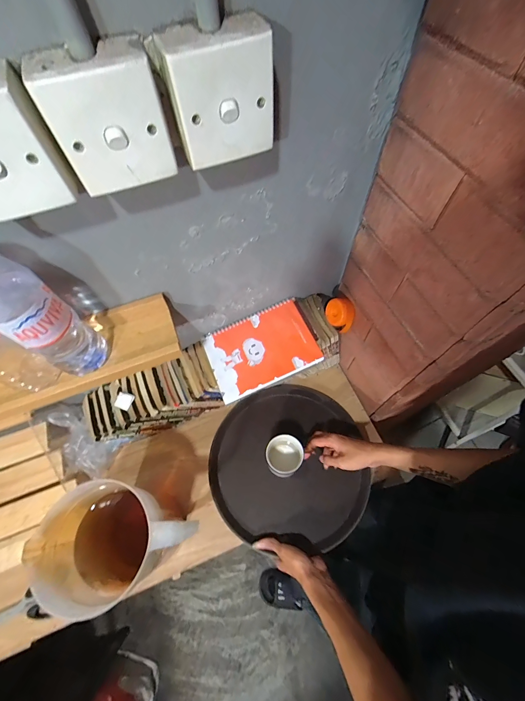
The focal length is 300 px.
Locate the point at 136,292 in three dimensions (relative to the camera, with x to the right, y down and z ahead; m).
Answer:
(-0.190, -0.088, 0.447)

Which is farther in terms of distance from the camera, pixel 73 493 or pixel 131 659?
pixel 131 659

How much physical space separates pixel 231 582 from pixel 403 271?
125.0cm

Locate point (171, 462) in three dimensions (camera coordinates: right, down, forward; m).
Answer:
(-0.199, 0.243, 0.645)

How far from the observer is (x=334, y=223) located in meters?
0.494

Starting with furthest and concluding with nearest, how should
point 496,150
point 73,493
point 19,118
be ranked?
1. point 73,493
2. point 496,150
3. point 19,118

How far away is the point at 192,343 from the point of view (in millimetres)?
629

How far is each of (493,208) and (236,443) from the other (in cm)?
57.0

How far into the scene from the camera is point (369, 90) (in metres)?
0.321

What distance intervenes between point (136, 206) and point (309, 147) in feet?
0.711

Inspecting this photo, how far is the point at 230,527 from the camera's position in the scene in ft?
1.900

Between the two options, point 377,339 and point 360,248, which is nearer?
point 360,248

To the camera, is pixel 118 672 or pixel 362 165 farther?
pixel 118 672

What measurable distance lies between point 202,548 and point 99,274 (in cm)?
52.6

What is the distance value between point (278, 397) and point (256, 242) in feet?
1.188

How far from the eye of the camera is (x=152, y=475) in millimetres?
628

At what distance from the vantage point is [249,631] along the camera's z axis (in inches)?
41.36

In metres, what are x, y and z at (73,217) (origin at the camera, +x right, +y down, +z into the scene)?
(-0.206, -0.144, 0.322)

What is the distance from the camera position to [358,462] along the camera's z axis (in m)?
0.526

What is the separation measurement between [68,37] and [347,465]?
61.1 centimetres

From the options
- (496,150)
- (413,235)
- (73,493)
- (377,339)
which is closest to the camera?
(496,150)

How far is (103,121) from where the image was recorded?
0.227 metres

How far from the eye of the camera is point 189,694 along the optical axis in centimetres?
96.4
